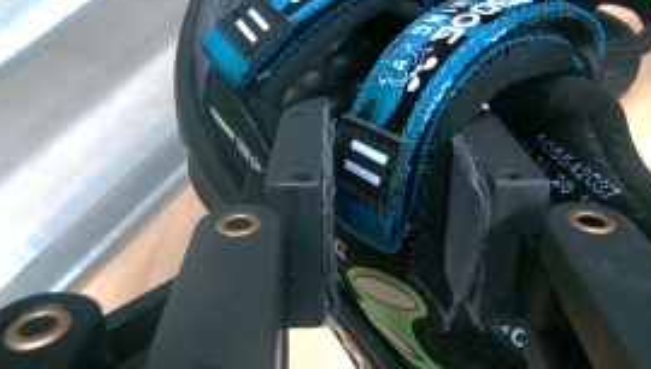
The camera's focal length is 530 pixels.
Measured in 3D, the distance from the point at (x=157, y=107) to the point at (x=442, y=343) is 28.7 centimeters.
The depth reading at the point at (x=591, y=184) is 10.0 centimeters.
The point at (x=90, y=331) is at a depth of 6.4 centimeters.
